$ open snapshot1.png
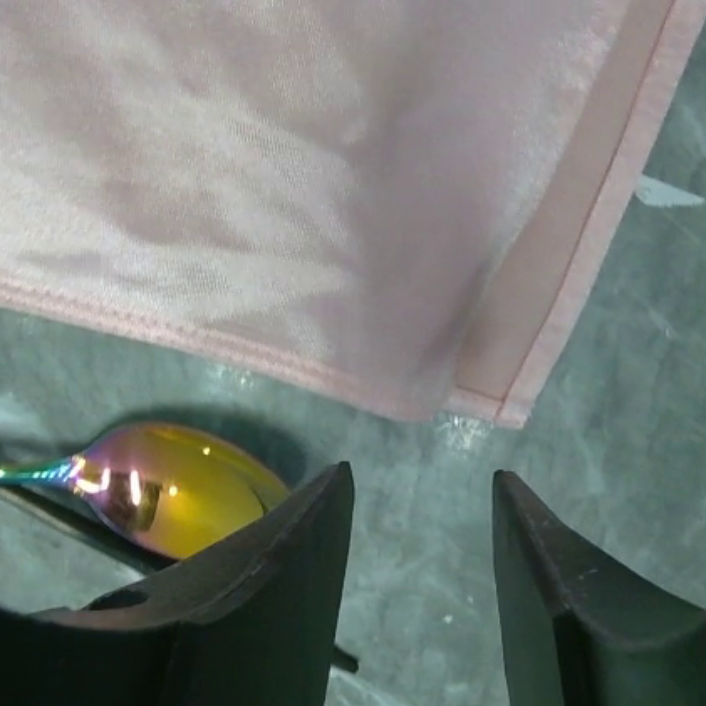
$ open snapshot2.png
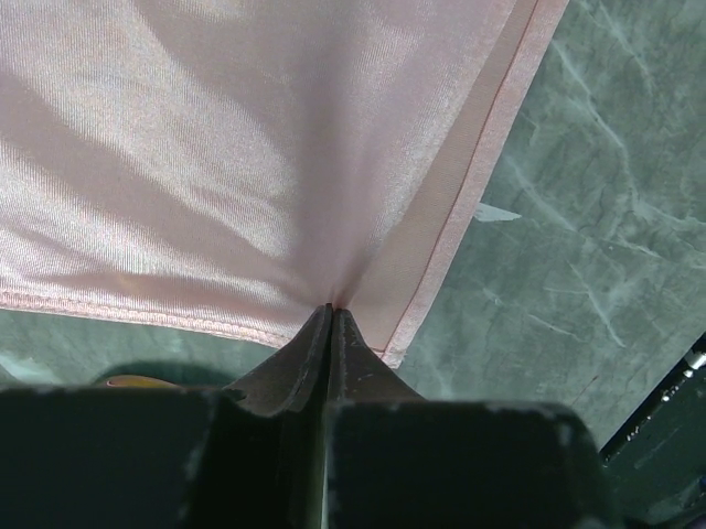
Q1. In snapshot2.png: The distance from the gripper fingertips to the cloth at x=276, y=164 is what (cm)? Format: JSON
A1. {"result_cm": 5.5}

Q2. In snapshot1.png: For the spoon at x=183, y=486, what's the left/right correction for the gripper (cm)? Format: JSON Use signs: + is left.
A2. {"left_cm": 6.2}

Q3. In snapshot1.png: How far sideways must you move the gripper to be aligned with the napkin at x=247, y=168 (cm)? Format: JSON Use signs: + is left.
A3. {"left_cm": 4.2}

